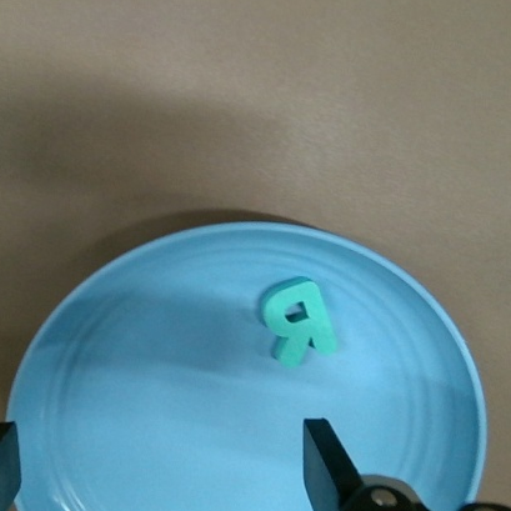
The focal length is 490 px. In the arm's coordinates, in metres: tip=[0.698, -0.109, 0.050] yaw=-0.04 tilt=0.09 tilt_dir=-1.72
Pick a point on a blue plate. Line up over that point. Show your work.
Blue plate: at (156, 411)
Spot straight below the gripper: (168, 366)
Error right in the picture ≈ -0.006 m
Error up in the picture ≈ -0.022 m
Picture right, in the arm's axes = (cos(yaw), sin(yaw)) = (cos(-0.04), sin(-0.04)) = (0.999, -0.040)
Picture up, in the arm's axes = (-sin(yaw), cos(yaw)) = (0.040, 0.999)
Move = error right × picture right + error up × picture up = -0.006 × (0.999, -0.040) + (-0.022) × (0.040, 0.999) = (-0.007, -0.022) m
New position = tip + move = (0.698, -0.109) + (-0.007, -0.022) = (0.691, -0.131) m
Length of the move = √((-0.007)² + (-0.022)²) = 0.023 m
Lined up to begin with (within 0.02 m)? 0.023 ≥ 0.02, so no
